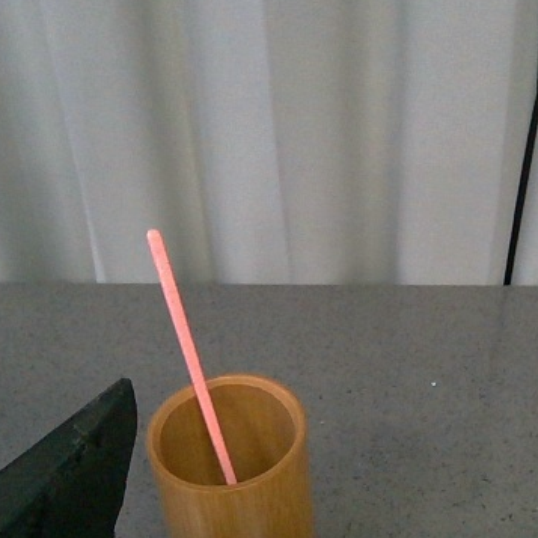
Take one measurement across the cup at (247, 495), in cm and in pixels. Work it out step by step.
Actual size ≈ 6.9 cm
Endpoints: (162, 501), (309, 491)
Apparent size = √((309 - 162)² + (501 - 491)²) = 147 px
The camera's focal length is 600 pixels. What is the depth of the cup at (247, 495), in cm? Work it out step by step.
Distance from the camera = focal length × actual size / apparent size = 600 × 6.9 / 147 = 28.2 cm
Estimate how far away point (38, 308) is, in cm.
61.1
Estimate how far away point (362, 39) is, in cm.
55.1
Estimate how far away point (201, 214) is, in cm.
65.7
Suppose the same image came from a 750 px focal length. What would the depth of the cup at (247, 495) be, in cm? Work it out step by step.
Distance from the camera = focal length × actual size / apparent size = 750 × 6.9 / 147 = 35.2 cm
